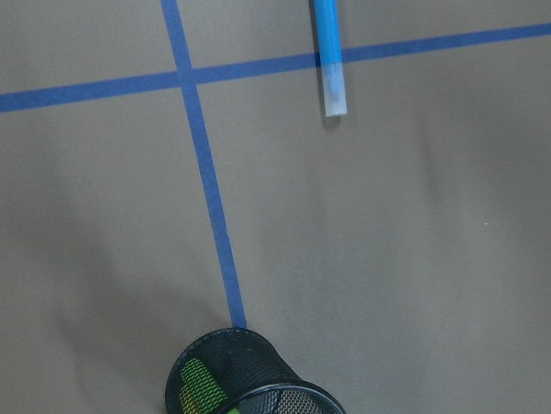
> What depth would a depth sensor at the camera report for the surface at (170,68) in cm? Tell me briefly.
The surface at (170,68) is at a depth of 27.0 cm.
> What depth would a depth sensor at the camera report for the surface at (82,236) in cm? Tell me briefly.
The surface at (82,236) is at a depth of 25.5 cm.
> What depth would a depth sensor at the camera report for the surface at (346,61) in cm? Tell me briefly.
The surface at (346,61) is at a depth of 31.3 cm.
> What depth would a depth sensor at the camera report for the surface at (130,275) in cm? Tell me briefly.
The surface at (130,275) is at a depth of 26.6 cm.
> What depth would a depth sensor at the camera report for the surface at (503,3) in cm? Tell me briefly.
The surface at (503,3) is at a depth of 36.4 cm.
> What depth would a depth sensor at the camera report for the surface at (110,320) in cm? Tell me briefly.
The surface at (110,320) is at a depth of 26.3 cm.
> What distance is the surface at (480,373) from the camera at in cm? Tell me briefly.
The depth at the surface at (480,373) is 37.1 cm.
